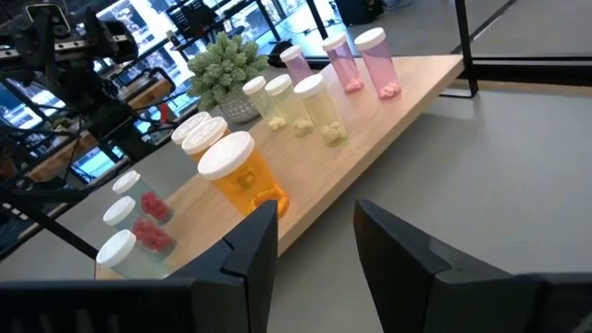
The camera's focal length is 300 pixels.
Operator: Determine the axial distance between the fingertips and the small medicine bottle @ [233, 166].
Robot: approx. 4 inches
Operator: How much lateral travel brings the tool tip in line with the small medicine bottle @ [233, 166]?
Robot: left 2 inches
